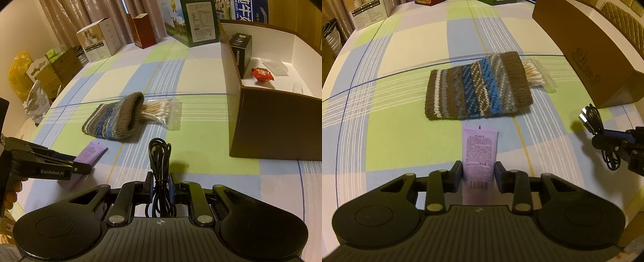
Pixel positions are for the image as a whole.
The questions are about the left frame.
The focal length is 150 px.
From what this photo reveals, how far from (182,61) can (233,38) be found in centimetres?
17.1

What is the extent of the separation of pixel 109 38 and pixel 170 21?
28.0 cm

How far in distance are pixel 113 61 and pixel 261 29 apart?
0.539m

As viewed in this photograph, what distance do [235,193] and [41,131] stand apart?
53.6 cm

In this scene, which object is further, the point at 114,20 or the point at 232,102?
the point at 114,20

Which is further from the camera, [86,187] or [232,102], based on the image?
[86,187]

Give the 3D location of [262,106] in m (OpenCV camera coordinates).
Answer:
(0.093, -0.031, 0.112)

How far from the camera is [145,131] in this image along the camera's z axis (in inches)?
10.46

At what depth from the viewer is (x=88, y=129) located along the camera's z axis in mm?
289

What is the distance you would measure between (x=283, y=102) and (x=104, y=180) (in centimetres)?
25.7

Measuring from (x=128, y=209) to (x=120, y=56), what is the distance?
2.052ft

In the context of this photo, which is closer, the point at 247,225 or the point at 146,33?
the point at 247,225

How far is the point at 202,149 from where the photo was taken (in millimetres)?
216

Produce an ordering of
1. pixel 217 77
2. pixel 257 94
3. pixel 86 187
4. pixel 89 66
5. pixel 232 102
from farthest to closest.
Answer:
pixel 89 66 > pixel 217 77 > pixel 86 187 > pixel 232 102 > pixel 257 94

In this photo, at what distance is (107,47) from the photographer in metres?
0.544

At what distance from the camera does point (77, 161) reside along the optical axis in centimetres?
23.5

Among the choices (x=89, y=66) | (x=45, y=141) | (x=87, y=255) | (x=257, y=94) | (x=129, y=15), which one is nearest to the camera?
(x=87, y=255)

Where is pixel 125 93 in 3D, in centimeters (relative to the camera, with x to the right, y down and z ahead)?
(-9.0, -11.8, 36.0)

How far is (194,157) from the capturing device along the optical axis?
8.34 inches

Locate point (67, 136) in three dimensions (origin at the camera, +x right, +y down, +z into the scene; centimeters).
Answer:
(-22.7, -0.8, 32.1)

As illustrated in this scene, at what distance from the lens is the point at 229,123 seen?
226 mm

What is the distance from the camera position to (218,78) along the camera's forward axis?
310 millimetres

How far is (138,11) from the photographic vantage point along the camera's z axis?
3.325 ft
